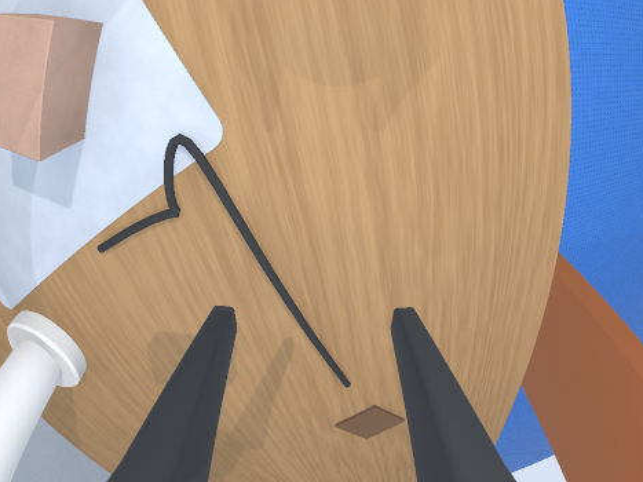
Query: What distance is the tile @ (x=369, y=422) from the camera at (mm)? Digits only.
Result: 307
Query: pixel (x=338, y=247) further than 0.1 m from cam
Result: yep
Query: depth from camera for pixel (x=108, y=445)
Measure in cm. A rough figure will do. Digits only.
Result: 38
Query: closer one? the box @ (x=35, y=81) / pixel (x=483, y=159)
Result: box @ (x=35, y=81)
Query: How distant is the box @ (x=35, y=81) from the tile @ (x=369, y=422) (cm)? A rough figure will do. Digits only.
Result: 37
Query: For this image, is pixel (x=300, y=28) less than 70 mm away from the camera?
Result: nope
